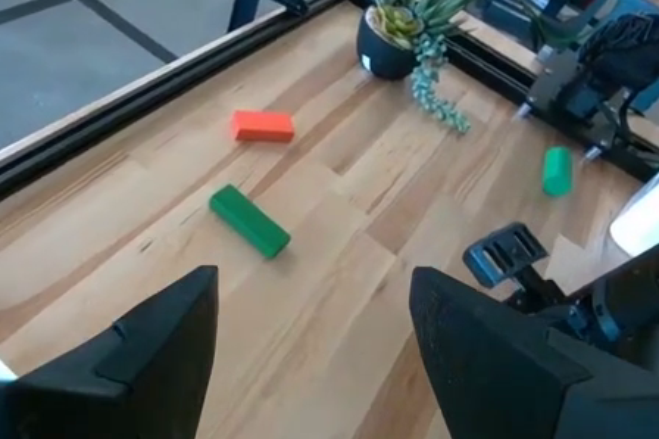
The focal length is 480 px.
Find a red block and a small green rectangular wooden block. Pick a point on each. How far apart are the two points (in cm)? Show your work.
Red block: pixel (255, 124), depth ≈ 48.6 cm
Small green rectangular wooden block: pixel (233, 205), depth ≈ 41.8 cm
Gap across the image ≈ 8.4 cm
Depth gap = 48.6 - 41.8 = 6.8 cm
Distance = √(gap across the image² + depth gap²) = √(8.4² + 6.8²) = 10.8 cm
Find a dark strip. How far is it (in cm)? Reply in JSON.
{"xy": [144, 40], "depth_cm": 194.8}
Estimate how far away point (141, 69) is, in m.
1.83
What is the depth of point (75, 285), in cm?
35.0
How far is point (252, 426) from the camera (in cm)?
32.3
